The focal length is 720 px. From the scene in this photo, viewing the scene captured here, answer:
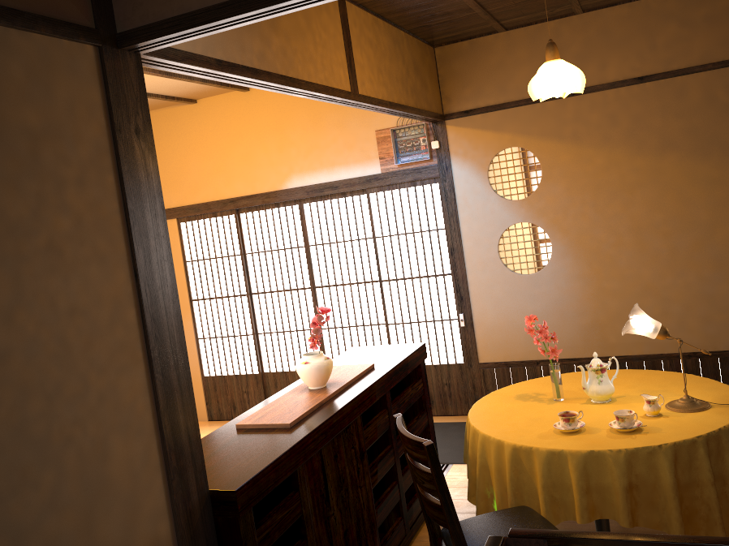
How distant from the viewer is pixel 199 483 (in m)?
2.40

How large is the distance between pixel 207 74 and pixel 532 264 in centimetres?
728

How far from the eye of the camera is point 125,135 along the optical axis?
2212 millimetres

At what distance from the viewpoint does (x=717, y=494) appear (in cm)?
303

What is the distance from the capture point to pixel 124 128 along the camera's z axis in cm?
221

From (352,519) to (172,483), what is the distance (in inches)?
47.8

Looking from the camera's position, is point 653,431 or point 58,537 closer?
point 58,537

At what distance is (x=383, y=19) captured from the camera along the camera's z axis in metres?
4.64

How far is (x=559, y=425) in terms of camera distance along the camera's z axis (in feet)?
11.1

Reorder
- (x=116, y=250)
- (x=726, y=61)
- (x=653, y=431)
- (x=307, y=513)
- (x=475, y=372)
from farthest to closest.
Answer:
(x=475, y=372) > (x=726, y=61) > (x=653, y=431) > (x=307, y=513) > (x=116, y=250)

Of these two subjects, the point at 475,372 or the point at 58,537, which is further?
the point at 475,372

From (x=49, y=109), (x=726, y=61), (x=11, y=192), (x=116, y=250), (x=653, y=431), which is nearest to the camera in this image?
(x=11, y=192)

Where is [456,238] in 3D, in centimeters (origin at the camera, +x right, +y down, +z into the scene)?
(75, -28, 589)

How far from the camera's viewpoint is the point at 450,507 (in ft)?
8.77

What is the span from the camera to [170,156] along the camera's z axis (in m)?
6.81

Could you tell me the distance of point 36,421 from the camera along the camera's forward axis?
1.83 m

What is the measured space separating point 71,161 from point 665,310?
181 inches

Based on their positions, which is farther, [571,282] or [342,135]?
[342,135]

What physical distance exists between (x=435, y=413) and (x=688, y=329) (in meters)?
2.11

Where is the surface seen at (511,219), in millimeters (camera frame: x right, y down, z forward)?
(1166, -426, 5715)

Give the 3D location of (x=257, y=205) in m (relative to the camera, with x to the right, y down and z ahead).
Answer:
(-0.98, -0.62, 6.59)

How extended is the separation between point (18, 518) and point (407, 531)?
2.49m

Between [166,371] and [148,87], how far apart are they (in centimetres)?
406
